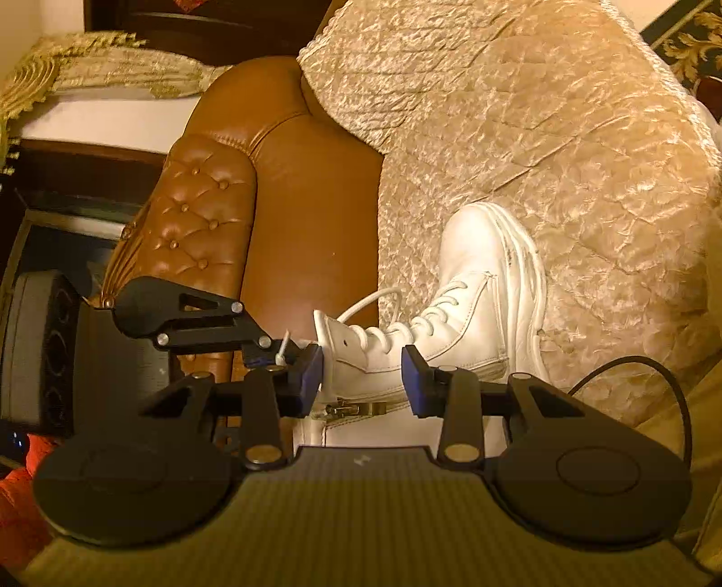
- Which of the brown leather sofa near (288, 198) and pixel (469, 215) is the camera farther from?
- the brown leather sofa near (288, 198)
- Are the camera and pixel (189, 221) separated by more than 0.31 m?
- yes
